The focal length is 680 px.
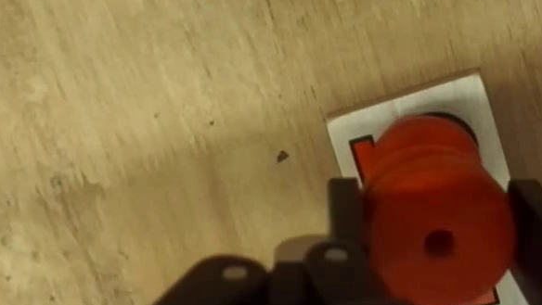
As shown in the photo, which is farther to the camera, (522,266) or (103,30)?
(103,30)

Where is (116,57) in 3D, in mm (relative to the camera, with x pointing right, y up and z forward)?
(-54, 33, 242)

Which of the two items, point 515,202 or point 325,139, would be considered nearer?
point 515,202

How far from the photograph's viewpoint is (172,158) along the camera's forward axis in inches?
9.81

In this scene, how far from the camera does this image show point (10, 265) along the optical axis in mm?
270

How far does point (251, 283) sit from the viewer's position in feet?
0.380

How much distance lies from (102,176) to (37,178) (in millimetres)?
25

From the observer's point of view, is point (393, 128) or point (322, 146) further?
point (322, 146)

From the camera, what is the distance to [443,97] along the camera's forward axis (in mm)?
225

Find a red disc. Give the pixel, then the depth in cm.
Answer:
[441, 278], 15.8 cm

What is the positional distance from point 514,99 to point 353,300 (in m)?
0.145

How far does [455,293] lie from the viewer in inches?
6.25

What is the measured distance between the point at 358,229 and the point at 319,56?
0.105 meters

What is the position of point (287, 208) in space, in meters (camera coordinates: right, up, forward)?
(0.006, -0.020, 0.248)

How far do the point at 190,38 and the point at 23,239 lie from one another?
0.102 metres

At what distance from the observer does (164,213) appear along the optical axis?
0.255 metres

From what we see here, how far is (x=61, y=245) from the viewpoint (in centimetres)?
26.4

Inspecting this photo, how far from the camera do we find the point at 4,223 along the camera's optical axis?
265 mm
